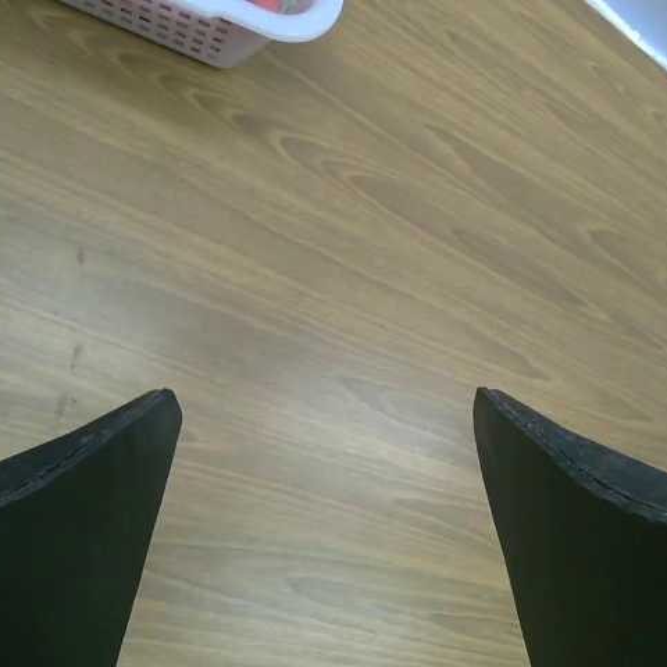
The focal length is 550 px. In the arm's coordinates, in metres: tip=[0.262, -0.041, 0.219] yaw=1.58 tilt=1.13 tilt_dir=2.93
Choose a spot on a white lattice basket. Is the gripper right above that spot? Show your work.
White lattice basket: at (218, 34)
Spot straight below the gripper: (193, 427)
Gap right in the picture ≈ -0.008 m, after correcting for the viewing angle (in raw pixels, the point is right of the landing spot)
Gap up in the picture ≈ 0.222 m
Picture right, in the arm's axes = (cos(yaw), sin(yaw)) = (cos(1.58), sin(1.58)) = (-0.009, 1.000)
Picture up, in the arm's axes = (-sin(yaw), cos(yaw)) = (-1.000, -0.009)
Move = gap right × picture right + gap up × picture up = -0.008 × (-0.009, 1.000) + 0.222 × (-1.000, -0.009) = (-0.222, -0.010) m
Goal = tip + move = (0.262, -0.041) + (-0.222, -0.010) = (0.040, -0.051) m
Distance to move = √((-0.222)² + (-0.010)²) = 0.222 m
Lined up (within 0.02 m)? 0.222 ≥ 0.02, so no
